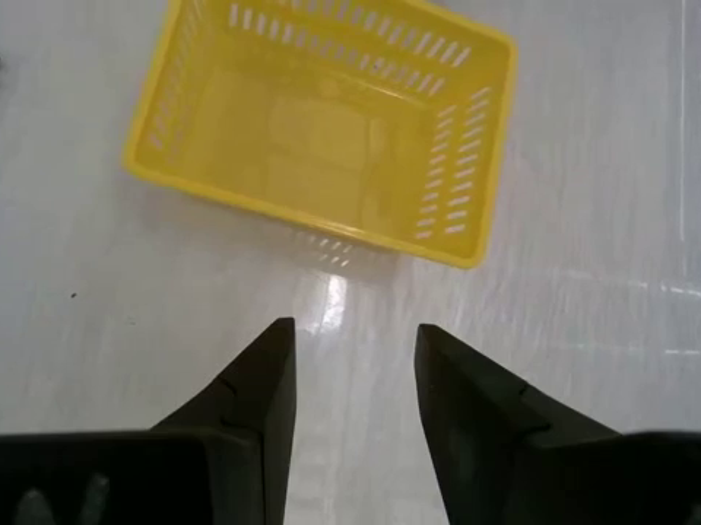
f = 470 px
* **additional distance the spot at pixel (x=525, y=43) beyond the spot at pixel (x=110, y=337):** 10.0 centimetres.
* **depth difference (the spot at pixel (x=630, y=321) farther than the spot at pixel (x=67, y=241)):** 9.7 centimetres.
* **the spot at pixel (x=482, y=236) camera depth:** 22.6 centimetres.
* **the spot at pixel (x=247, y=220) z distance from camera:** 24.2 centimetres.
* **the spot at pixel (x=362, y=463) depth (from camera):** 24.4 centimetres.
